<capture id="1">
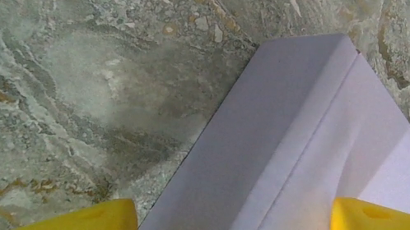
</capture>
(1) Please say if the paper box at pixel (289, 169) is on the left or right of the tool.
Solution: Right
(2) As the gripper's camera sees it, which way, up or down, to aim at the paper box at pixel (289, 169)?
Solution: Up
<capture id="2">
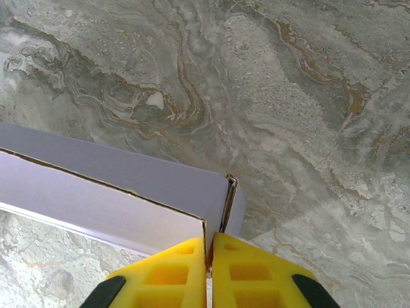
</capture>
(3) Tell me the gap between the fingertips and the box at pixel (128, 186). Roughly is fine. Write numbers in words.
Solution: Four centimetres
